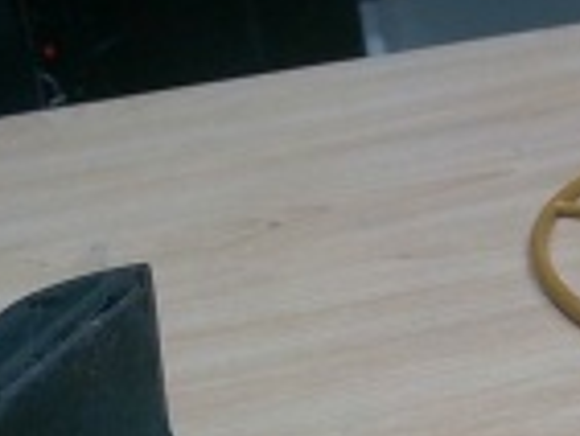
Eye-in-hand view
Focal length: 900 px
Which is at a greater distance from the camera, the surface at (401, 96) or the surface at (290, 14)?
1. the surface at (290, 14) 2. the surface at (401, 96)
1

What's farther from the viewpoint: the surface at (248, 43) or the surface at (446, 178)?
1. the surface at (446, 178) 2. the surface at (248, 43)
2

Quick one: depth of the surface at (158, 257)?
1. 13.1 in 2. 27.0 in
1

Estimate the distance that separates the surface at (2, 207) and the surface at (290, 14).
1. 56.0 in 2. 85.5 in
1

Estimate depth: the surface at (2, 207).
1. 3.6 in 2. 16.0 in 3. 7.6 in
2

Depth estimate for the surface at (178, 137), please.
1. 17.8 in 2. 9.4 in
1

